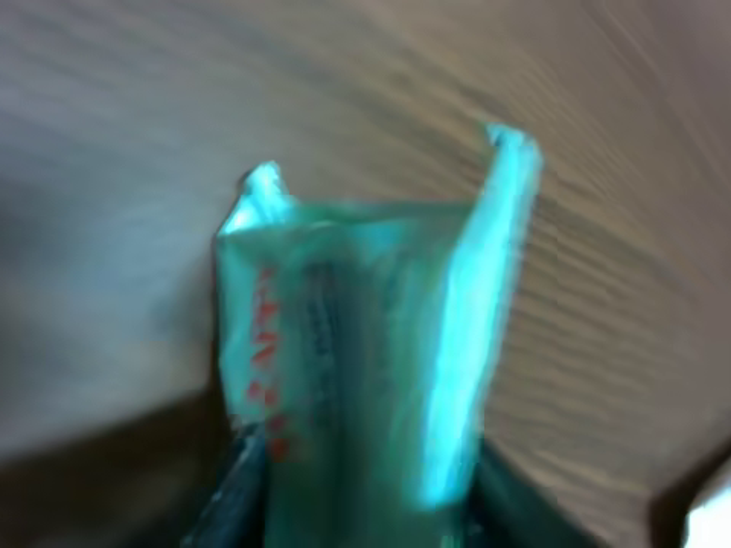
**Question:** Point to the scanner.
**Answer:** This photo doesn't show any scanner.

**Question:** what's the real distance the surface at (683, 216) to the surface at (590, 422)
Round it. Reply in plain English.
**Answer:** ~0.17 metres

